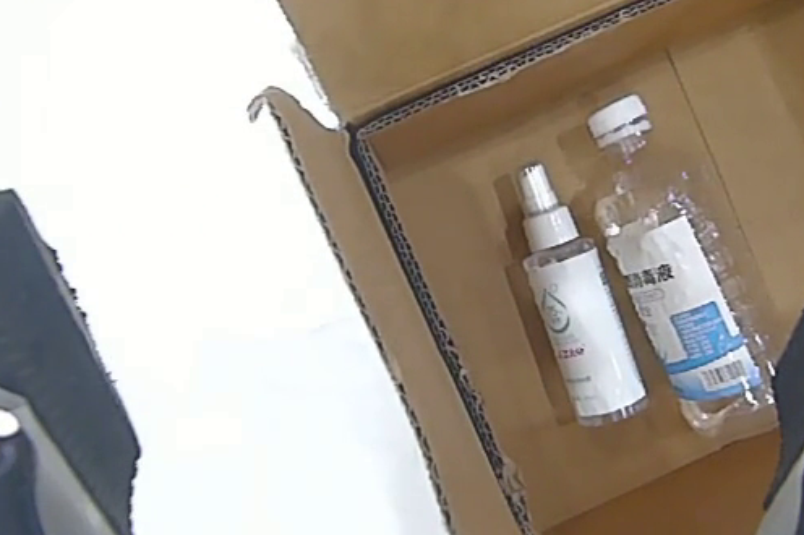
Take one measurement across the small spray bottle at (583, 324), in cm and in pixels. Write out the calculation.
True size ≈ 13.9 cm
Endpoints: (527, 166), (616, 418)
Size in pixels = √((616 - 527)² + (418 - 166)²) = 267 px
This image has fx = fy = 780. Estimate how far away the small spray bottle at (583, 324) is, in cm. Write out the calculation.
Distance = focal length · true size / size in pixels = 780 · 13.9 / 267 = 40.6 cm
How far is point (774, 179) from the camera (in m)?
0.440
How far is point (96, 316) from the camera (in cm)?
43.3
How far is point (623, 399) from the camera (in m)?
0.401
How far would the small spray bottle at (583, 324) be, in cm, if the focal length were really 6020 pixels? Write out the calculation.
Distance = focal length · true size / size in pixels = 6020 · 13.9 / 267 = 313.4 cm
